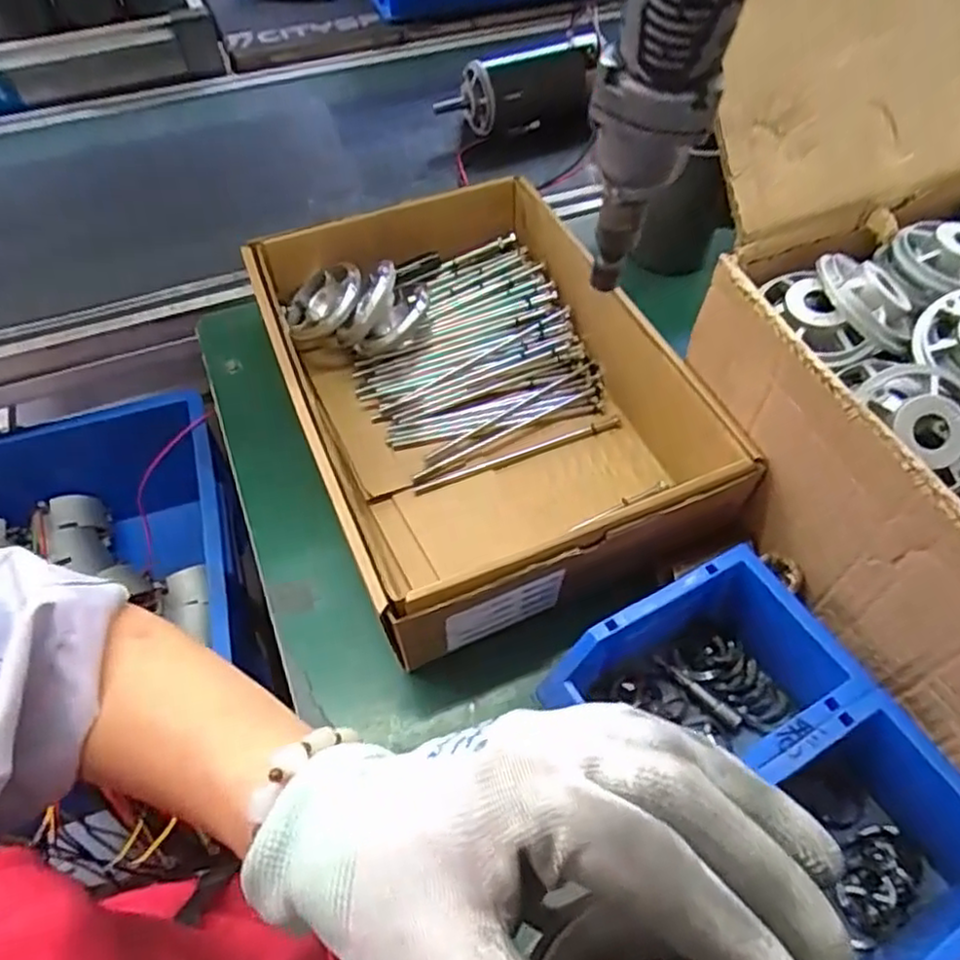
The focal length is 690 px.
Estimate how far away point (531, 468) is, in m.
0.502
